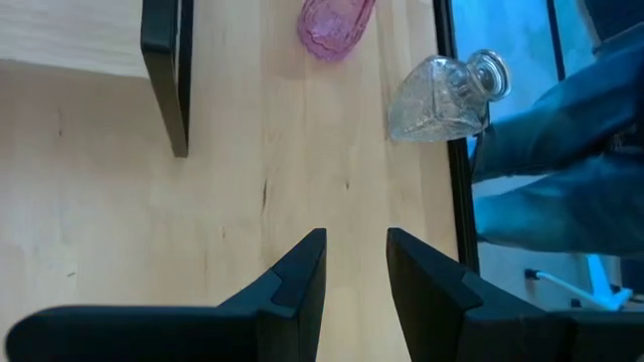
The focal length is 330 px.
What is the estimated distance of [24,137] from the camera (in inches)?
9.69

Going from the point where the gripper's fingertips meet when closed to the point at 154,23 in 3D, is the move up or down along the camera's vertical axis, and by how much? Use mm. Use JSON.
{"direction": "up", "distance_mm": 80}

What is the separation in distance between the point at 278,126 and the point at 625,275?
7.192 ft

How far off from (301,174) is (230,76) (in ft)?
0.384

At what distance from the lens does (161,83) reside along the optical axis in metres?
0.149

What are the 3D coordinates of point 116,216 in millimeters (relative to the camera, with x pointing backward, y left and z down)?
(-261, 169, 26)

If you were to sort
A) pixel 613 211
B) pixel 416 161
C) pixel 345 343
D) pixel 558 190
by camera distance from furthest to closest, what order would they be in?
1. pixel 558 190
2. pixel 613 211
3. pixel 416 161
4. pixel 345 343

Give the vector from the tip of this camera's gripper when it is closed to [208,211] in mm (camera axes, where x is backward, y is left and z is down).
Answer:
(-179, 113, 5)

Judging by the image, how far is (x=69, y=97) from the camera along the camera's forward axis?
0.858 feet

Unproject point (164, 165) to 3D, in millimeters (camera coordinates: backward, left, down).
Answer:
(-281, 139, -16)

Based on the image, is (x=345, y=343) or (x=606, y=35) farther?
(x=606, y=35)

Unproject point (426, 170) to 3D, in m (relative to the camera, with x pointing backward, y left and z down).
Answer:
(-0.389, -0.121, -0.017)

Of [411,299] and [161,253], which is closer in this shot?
[411,299]

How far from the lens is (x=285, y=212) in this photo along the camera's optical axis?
31.5 cm

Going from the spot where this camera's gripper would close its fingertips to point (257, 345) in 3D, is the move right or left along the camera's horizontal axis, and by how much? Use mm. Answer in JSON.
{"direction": "left", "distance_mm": 18}

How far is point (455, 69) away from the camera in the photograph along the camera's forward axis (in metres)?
0.295

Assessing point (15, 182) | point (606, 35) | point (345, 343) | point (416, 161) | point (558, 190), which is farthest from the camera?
point (606, 35)

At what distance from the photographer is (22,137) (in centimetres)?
24.6

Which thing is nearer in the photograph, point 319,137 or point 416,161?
point 319,137

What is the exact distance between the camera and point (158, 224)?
27.2cm

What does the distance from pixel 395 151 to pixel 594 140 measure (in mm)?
489

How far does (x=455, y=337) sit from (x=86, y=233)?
284mm

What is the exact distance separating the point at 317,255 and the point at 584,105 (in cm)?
74.5

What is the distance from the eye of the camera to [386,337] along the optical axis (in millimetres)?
334

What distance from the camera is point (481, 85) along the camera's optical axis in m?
0.277

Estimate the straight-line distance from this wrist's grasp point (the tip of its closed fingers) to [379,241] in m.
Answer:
0.248

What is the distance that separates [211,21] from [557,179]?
0.697 metres
